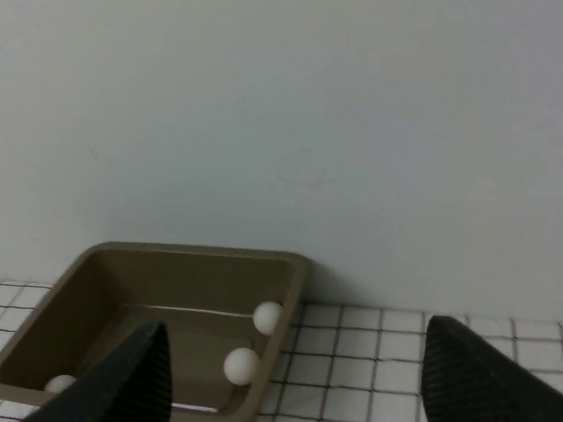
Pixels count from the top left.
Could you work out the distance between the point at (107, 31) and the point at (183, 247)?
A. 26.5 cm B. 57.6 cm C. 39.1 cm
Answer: A
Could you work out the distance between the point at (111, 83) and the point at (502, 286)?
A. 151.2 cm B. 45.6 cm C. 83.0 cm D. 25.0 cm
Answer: B
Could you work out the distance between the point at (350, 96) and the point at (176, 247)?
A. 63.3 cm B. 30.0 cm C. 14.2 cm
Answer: B
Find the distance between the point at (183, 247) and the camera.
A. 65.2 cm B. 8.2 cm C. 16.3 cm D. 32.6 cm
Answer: A
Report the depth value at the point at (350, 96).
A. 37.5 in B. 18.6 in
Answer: B
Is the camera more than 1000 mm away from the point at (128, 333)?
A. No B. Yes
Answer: A
